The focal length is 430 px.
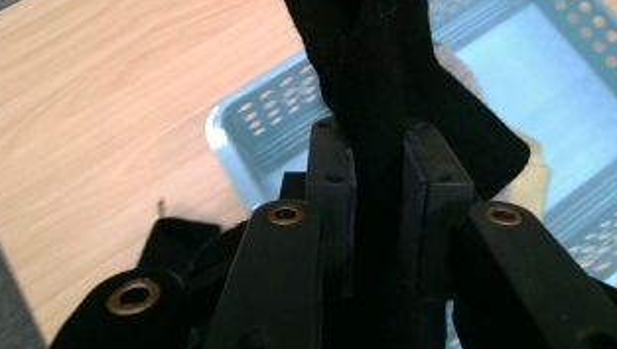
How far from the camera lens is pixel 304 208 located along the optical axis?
0.080 meters

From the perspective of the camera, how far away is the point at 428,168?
0.281 feet

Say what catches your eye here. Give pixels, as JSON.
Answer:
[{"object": "strip", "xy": [371, 64]}]

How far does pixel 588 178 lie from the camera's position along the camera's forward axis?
0.314 m

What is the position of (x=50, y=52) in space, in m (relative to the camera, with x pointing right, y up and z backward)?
(-0.210, 0.100, -0.360)

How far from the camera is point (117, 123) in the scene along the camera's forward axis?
34.5 centimetres

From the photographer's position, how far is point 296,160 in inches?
12.89

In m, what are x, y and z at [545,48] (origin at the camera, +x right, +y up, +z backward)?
(0.196, 0.105, -0.334)

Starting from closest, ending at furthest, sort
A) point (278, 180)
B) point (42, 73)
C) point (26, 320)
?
point (278, 180), point (42, 73), point (26, 320)

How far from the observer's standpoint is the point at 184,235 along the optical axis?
29.8cm

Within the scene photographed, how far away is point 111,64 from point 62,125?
0.061 metres

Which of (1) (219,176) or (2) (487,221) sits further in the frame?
(1) (219,176)

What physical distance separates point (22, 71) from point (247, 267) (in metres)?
0.379

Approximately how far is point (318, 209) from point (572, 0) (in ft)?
1.104

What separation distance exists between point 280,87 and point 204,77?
0.103 metres

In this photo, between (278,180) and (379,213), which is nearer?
(379,213)

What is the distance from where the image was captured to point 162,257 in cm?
28.6

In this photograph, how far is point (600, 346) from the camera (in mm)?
50
